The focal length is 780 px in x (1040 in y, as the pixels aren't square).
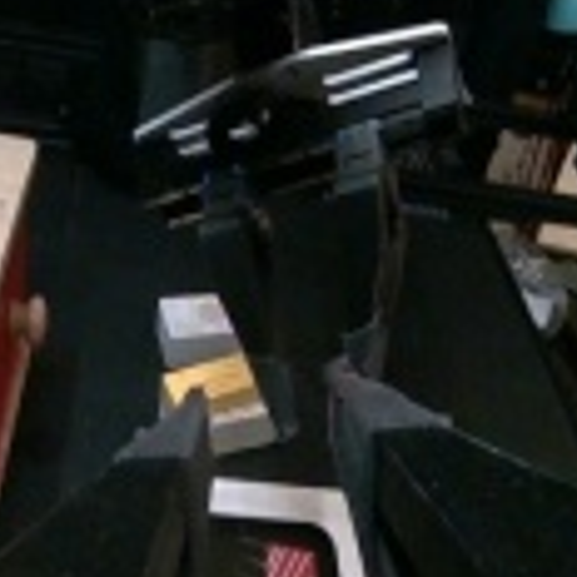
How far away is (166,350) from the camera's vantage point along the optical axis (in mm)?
518

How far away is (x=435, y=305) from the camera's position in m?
0.638

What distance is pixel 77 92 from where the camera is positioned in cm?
73.1

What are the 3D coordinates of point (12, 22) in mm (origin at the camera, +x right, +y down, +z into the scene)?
(-299, -216, 834)

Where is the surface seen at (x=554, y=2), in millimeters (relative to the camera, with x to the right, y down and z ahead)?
(319, -258, 947)

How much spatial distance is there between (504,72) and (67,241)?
1.848ft

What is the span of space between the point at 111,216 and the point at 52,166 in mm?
78

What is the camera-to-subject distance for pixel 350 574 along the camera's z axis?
39.2cm

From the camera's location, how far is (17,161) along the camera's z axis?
1.477 ft

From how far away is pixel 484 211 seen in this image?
0.762 meters

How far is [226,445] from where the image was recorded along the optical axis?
0.474 metres

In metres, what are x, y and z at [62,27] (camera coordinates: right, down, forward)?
(-0.247, -0.214, 0.842)

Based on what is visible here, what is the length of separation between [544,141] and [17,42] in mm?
638

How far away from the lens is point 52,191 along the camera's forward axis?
0.639 metres

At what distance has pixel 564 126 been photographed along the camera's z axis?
94.9cm
